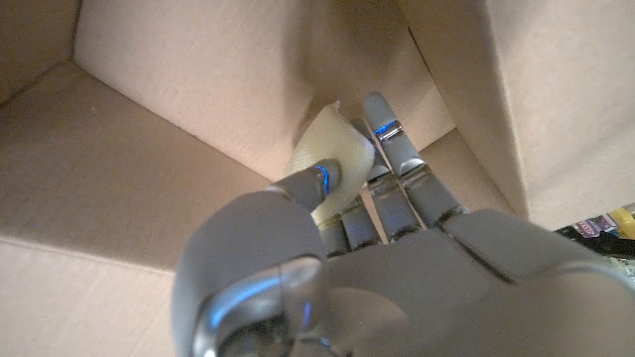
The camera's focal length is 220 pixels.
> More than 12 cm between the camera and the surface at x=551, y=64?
no
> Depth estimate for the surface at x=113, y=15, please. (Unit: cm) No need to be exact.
about 15 cm
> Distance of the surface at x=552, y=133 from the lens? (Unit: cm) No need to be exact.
about 9 cm
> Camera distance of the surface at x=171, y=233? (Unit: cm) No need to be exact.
about 17 cm
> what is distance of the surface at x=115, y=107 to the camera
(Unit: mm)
about 182 mm
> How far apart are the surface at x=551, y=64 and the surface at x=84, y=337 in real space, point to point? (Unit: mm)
about 282 mm
